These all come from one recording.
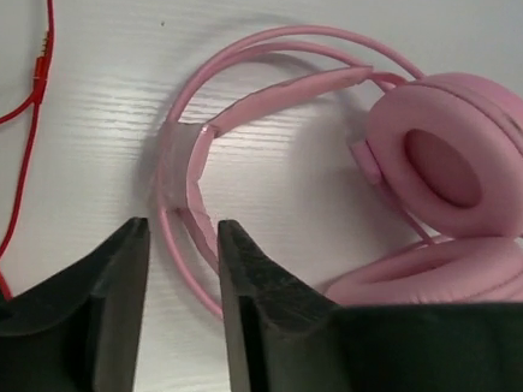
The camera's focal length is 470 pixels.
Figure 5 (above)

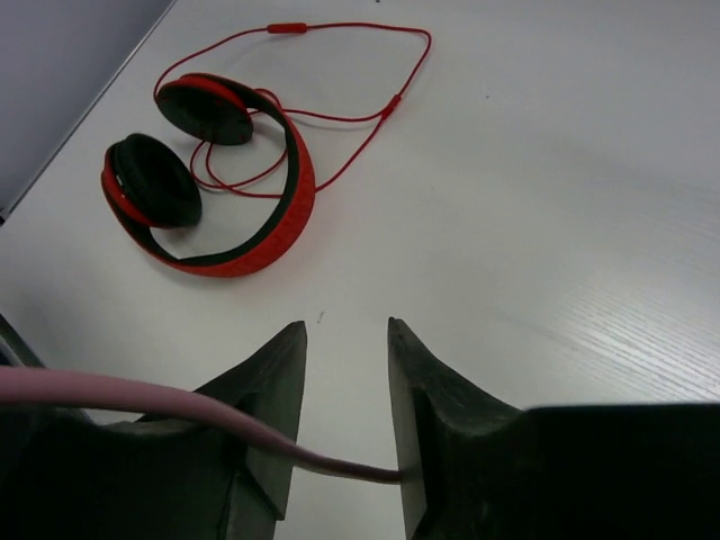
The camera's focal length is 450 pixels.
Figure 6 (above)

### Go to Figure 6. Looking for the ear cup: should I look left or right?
left

